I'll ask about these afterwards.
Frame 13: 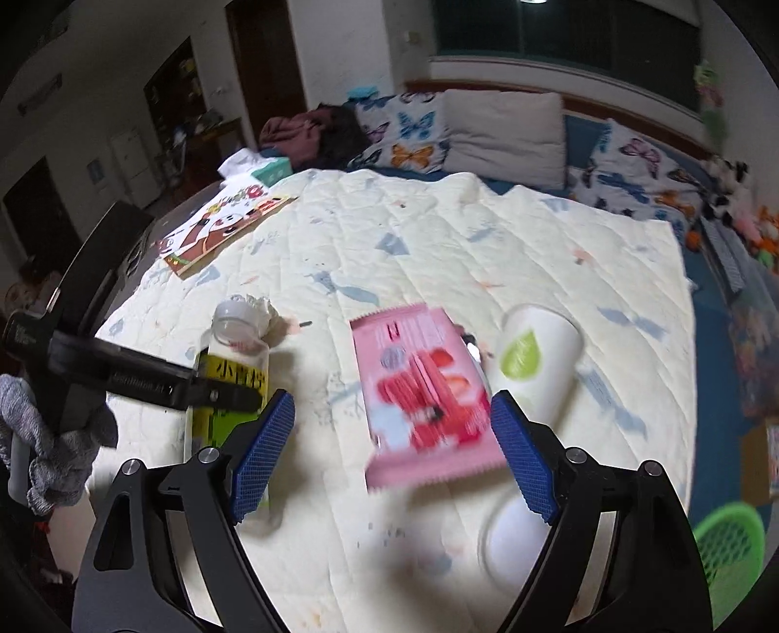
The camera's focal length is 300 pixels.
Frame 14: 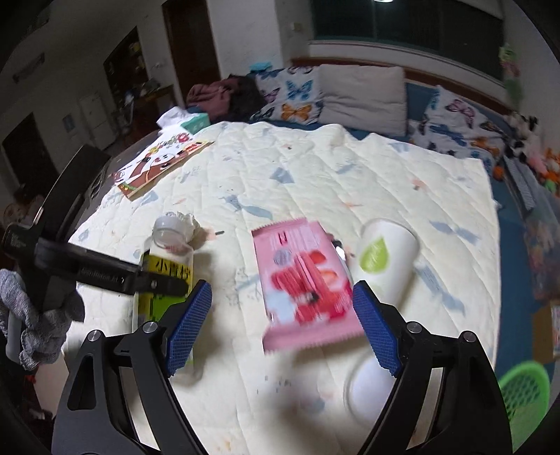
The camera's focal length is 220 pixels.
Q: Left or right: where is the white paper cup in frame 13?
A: right
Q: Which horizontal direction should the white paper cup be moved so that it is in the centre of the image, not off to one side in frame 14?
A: left
